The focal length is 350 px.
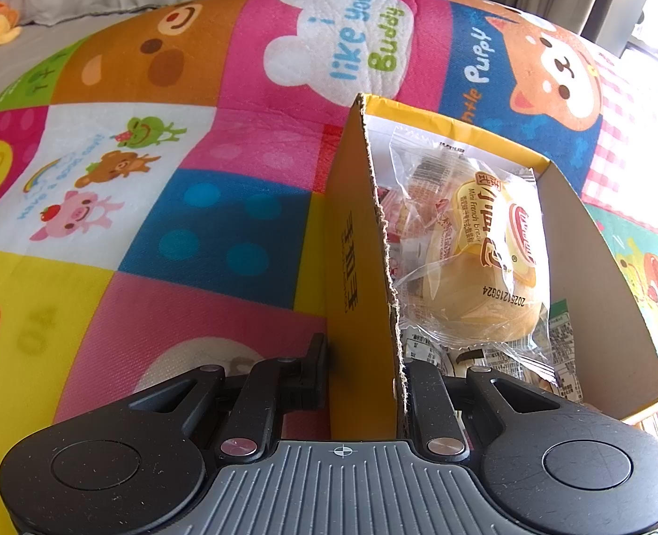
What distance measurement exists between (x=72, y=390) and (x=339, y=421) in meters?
0.120

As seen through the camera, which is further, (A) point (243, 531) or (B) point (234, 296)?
(B) point (234, 296)

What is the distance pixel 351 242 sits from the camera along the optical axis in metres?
0.141

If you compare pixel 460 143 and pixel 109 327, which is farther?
pixel 460 143

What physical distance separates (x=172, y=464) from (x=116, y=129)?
0.320m

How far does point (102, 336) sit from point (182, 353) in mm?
43

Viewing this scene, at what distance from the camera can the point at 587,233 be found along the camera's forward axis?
0.168m

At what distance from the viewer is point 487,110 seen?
288mm

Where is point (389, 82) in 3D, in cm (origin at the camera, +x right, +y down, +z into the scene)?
(5.3, -16.3, 27.8)

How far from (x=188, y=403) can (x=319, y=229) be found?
155mm

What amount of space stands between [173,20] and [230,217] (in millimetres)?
231

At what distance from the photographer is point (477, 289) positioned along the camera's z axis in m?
0.119

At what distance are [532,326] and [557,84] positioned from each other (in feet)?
1.003

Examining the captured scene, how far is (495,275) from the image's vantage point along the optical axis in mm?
116

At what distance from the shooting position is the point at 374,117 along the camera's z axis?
0.624 feet

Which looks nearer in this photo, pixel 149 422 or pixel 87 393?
pixel 149 422

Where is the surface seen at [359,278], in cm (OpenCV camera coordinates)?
(1.1, 0.4, 12.2)

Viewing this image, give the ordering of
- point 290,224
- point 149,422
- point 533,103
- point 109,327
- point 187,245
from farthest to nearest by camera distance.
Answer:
point 533,103, point 290,224, point 187,245, point 109,327, point 149,422

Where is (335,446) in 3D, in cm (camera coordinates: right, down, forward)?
(0.1, 3.4, 6.1)

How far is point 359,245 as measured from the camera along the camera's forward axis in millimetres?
130

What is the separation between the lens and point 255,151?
0.834ft

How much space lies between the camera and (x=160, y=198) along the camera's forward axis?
0.680 ft

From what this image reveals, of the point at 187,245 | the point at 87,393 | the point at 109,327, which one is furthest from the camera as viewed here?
the point at 187,245
